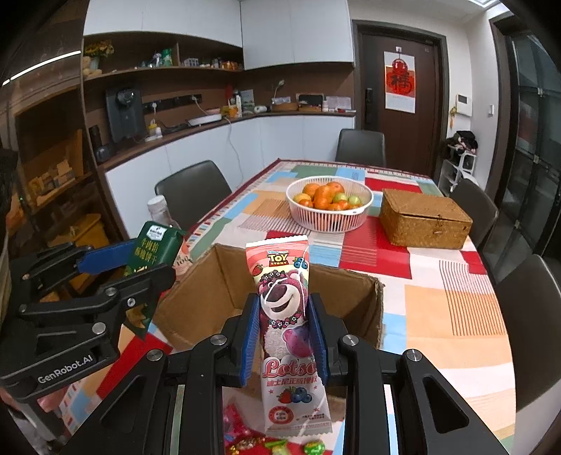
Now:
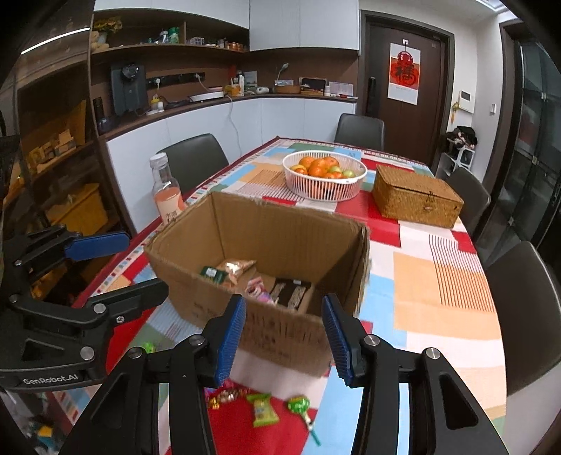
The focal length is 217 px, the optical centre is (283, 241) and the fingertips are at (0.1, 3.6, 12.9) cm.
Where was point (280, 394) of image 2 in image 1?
[296, 440]
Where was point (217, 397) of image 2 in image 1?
[236, 446]
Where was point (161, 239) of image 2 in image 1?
[169, 301]
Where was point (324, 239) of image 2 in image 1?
[335, 292]
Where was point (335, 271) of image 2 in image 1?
[347, 319]
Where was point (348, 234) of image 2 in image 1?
[360, 287]
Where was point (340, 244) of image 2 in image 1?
[352, 296]
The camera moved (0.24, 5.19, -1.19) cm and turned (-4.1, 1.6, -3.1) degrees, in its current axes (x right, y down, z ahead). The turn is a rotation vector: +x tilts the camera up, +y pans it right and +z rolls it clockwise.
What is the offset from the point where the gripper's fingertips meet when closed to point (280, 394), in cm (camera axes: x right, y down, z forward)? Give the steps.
Same point in image 1: (296, 440)
Lens distortion: too large to triangulate
Estimated depth ≈ 22.2 cm
Right of the camera ≈ -0.4 cm
Down from the camera ≈ 19.3 cm
From the fingertips = (right, down, depth) − fingertips = (-0.4, 19.3, 22.2) − (0.1, 3.6, 12.9) = (-0.5, 15.7, 9.3) cm
Between the fingers? no
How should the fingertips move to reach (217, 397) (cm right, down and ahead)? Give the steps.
Same point in image 1: (236, 446)
Lens distortion: too large to triangulate
Estimated depth ≈ 20.3 cm
Right of the camera ≈ -8.1 cm
Down from the camera ≈ 19.0 cm
From the fingertips = (right, down, depth) − fingertips = (-8.1, 19.0, 20.3) − (0.1, 3.6, 12.9) = (-8.2, 15.4, 7.4) cm
Between the fingers? no
